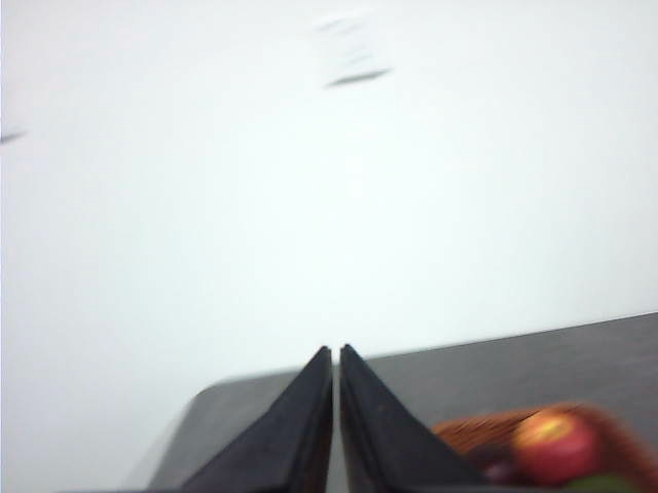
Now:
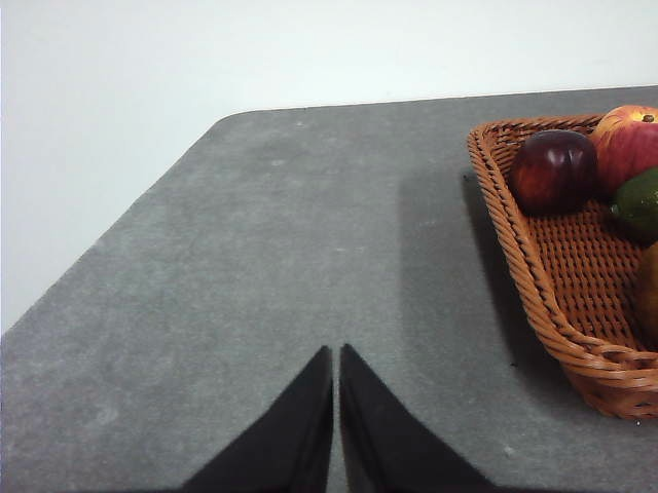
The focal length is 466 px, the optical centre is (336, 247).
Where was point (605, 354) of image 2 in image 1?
out of view
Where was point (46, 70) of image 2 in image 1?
[28, 373]
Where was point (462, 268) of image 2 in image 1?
out of view
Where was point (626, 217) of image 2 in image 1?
out of view
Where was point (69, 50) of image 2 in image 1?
[52, 354]
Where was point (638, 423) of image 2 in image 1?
out of view
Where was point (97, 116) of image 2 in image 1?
[73, 408]
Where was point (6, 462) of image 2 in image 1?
out of view
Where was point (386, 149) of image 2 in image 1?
hidden
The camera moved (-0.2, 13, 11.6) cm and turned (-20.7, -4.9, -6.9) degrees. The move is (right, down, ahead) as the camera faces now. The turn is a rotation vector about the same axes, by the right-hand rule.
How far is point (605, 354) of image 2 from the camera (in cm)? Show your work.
Same point in image 1: out of view, so can't triangulate
Estimated depth ≈ 18.6 cm
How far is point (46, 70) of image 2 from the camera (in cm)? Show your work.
Same point in image 1: (28, 373)
Lens distortion: small
Without the rotation = (28, 373) rotated by (20.7, 4.9, 6.9) degrees = (85, 167)
Shift in y = 167 − 70 = 97 px
Pixels from centre = 167 − 247 = -80 px
Depth = (focal length × move down − pixels from centre × move ahead) ÷ shift = (466 × 13 − (-80) × 11.6) ÷ 97 = (6058 − (-928)) ÷ 97 = 6986 ÷ 97 = 72.0 cm
